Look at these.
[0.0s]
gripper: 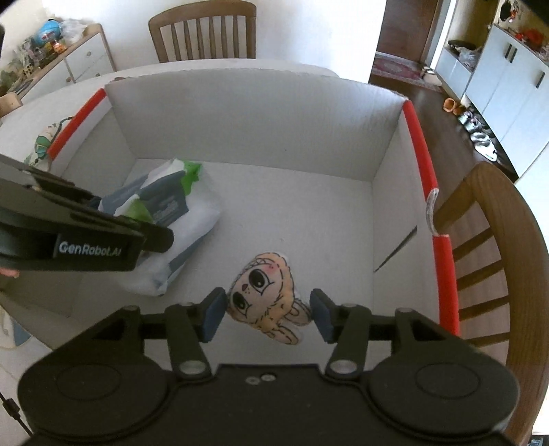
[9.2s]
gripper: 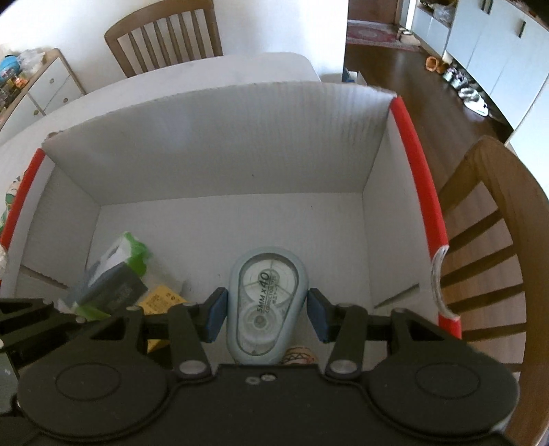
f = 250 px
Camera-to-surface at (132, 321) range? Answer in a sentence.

The surface at (132, 321) is at a depth of 77 mm.

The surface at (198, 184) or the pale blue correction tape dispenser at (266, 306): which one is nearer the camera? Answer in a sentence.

In the depth comparison of the surface at (198, 184) and the pale blue correction tape dispenser at (266, 306), the closer one is the pale blue correction tape dispenser at (266, 306).

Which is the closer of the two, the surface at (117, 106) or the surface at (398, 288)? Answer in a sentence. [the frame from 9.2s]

Between the surface at (117, 106) and the surface at (398, 288), the one closer to the camera is the surface at (398, 288).

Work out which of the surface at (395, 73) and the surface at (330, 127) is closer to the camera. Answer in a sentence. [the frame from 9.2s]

The surface at (395, 73) and the surface at (330, 127) differ in depth, and the closer of them is the surface at (330, 127).

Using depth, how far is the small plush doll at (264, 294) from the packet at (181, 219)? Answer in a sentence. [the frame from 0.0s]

The small plush doll at (264, 294) and the packet at (181, 219) are 93 mm apart.

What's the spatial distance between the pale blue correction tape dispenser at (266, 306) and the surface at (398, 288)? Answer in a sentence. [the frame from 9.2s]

The 3D distance between the pale blue correction tape dispenser at (266, 306) and the surface at (398, 288) comes to 77 mm.

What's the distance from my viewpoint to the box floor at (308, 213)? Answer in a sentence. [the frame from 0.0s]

The box floor at (308, 213) appears at a camera distance of 237 mm.

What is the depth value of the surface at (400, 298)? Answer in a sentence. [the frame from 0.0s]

The distance from the camera to the surface at (400, 298) is 144 mm.

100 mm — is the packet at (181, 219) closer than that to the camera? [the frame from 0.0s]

No

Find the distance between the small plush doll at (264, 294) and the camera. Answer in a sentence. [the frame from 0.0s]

Relative to the camera, the small plush doll at (264, 294) sits at a depth of 132 mm.

